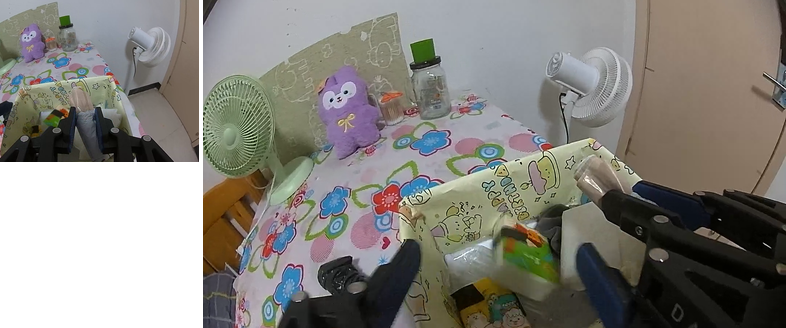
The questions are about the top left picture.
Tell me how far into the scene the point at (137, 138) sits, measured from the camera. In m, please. roughly 0.075 m
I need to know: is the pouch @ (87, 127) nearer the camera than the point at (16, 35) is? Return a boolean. true
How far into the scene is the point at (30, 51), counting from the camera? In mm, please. roughly 443 mm
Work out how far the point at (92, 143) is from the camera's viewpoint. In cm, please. roughly 9.3 cm
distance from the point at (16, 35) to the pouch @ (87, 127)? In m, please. roughly 0.700 m
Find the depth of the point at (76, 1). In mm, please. roughly 474 mm
